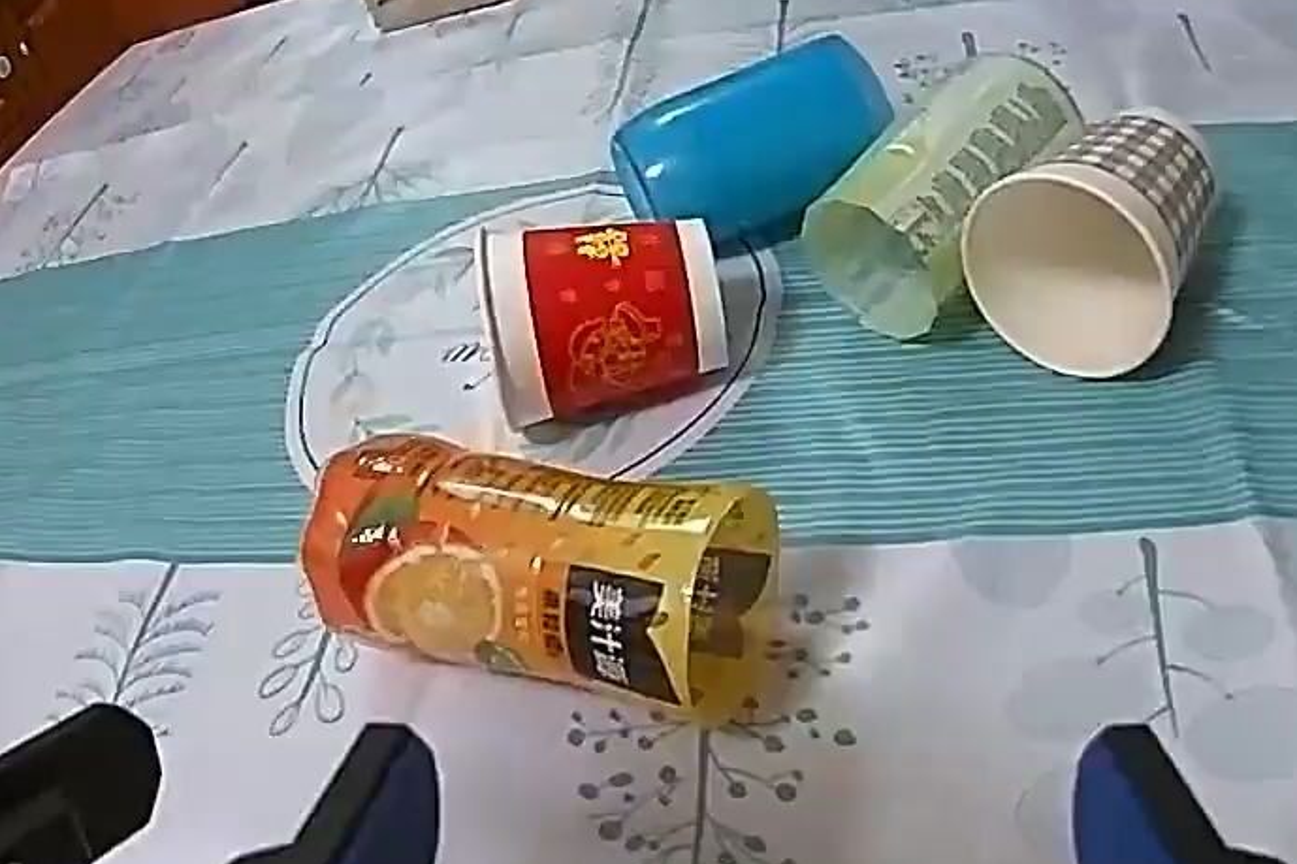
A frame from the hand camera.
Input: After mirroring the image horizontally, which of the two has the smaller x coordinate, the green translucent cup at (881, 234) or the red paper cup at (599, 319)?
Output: the green translucent cup
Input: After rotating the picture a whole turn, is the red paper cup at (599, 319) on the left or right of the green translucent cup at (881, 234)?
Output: left
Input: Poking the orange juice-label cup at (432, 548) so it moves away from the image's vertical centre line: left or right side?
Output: right
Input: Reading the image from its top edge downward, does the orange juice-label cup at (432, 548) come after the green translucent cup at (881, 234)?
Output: yes
